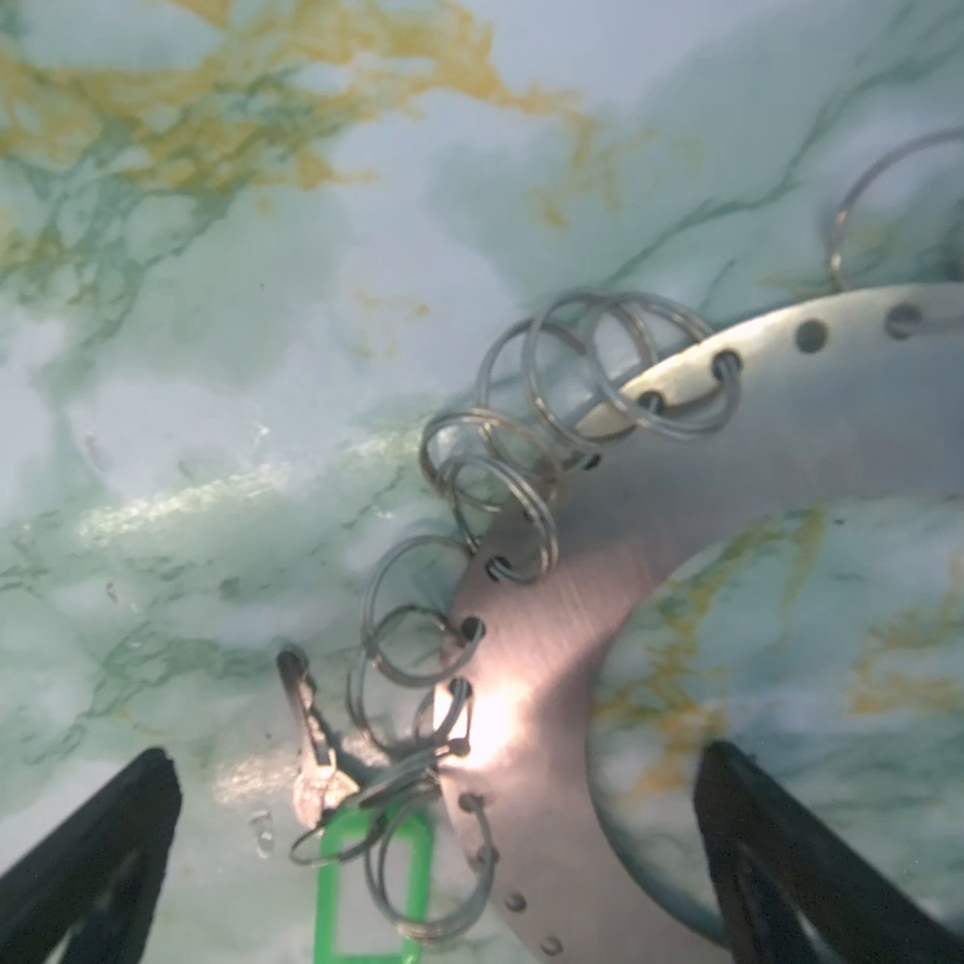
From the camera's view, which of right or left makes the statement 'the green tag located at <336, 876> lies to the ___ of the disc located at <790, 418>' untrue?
right
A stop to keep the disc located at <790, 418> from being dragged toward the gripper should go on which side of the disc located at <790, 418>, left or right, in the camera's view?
left
